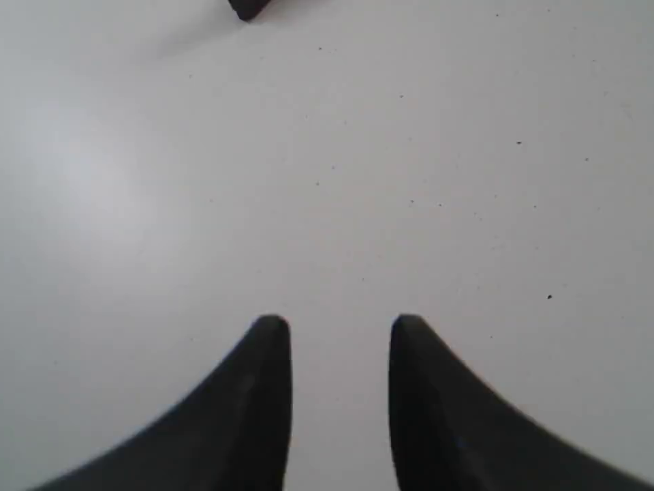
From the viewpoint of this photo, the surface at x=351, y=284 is 295 mm away.
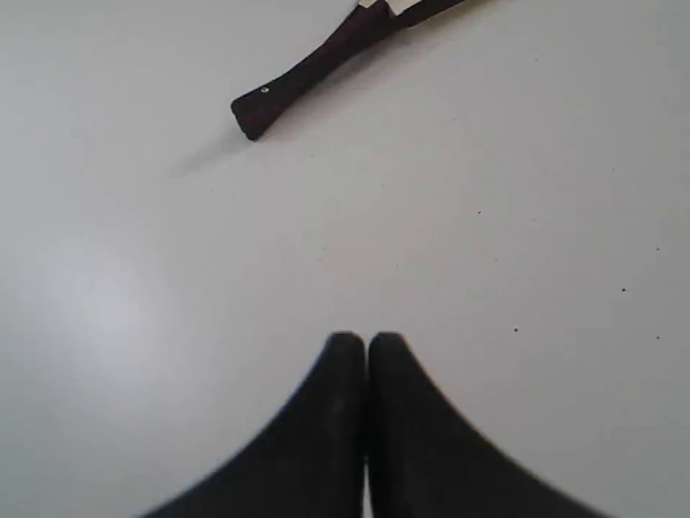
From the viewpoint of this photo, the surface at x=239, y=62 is 472 mm away.
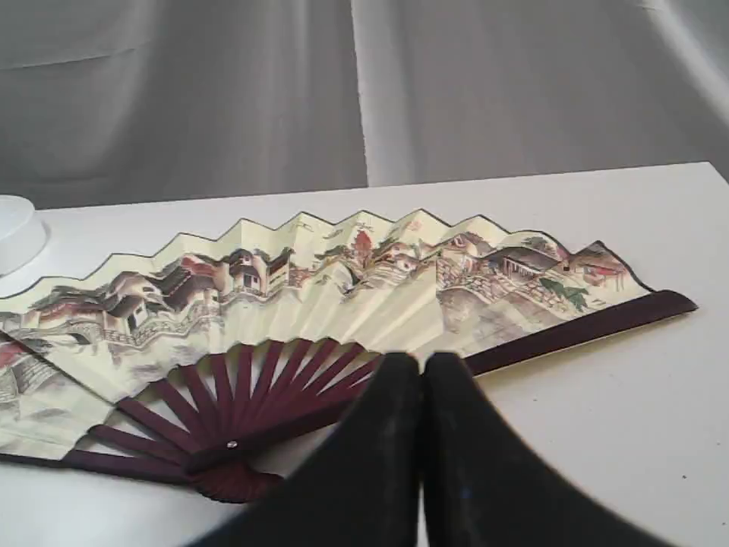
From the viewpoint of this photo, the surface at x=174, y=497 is 380 mm away.
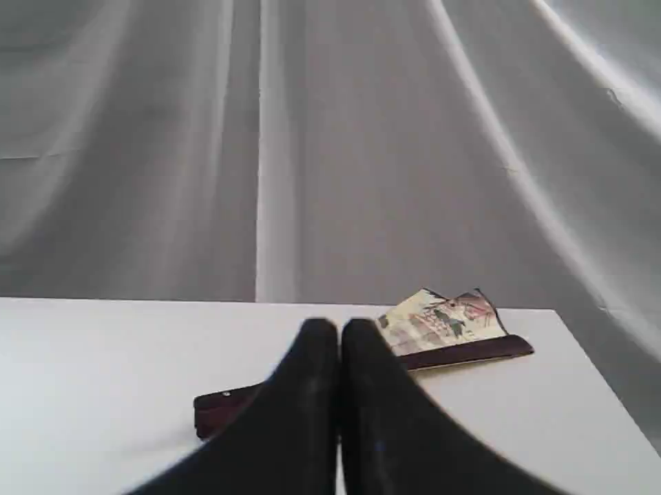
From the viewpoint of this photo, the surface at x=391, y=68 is 1330 mm away.
